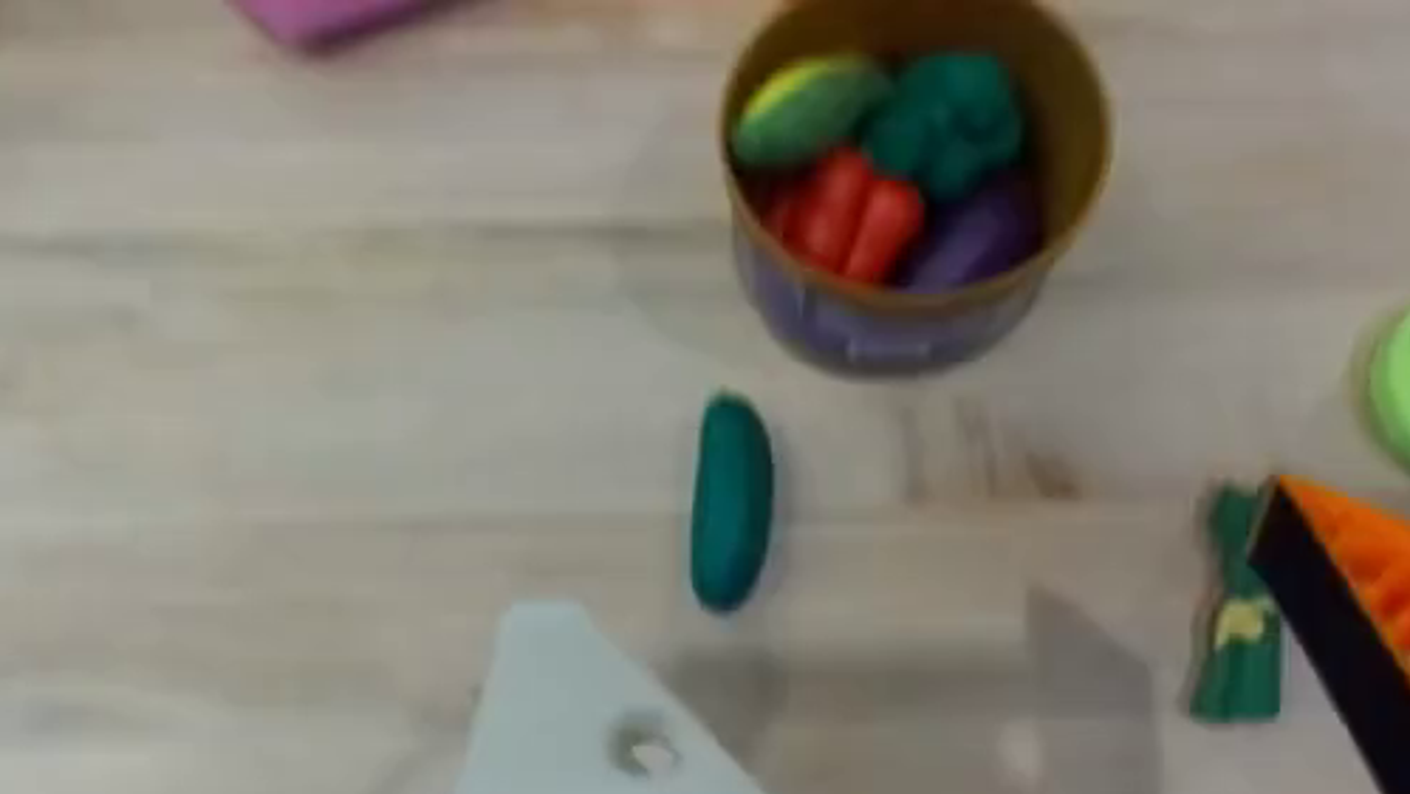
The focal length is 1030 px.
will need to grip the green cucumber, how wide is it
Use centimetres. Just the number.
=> 3.3
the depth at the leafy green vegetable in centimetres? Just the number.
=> 40.1
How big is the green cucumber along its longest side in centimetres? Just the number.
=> 8.8
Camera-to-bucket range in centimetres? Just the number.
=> 40.3
